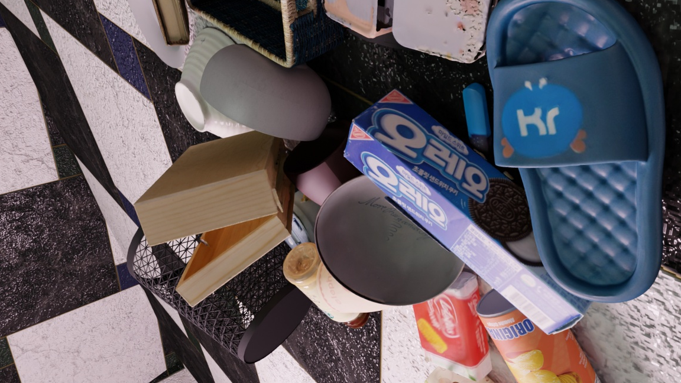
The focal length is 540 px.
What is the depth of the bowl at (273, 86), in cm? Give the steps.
Edge pixels: (203, 72), (330, 114)
True size ≈ 13.7 cm
Size in the image = √((330 − 203)² + (114 − 72)²) = 134 px
Distance from the camera = focal length × true size / size in the image = 540 × 13.7 / 134 = 55.2 cm
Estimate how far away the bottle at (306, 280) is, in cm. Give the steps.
Edge pixels: (293, 247), (356, 328)
True size ≈ 13.6 cm
Size in the image = √((356 − 293)² + (328 − 247)²) = 103 px
Distance from the camera = focal length × true size / size in the image = 540 × 13.6 / 103 = 71.3 cm
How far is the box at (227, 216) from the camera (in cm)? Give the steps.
Edge pixels: (148, 244), (284, 144)
True size ≈ 19.1 cm
Size in the image = √((284 − 148)² + (244 − 144)²) = 169 px
Distance from the camera = focal length × true size / size in the image = 540 × 19.1 / 169 = 61.0 cm
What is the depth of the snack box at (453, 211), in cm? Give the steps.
Edge pixels: (360, 114), (587, 308)
True size ≈ 24.1 cm
Size in the image = √((587 − 360)² + (308 − 114)²) = 299 px
Distance from the camera = focal length × true size / size in the image = 540 × 24.1 / 299 = 43.5 cm
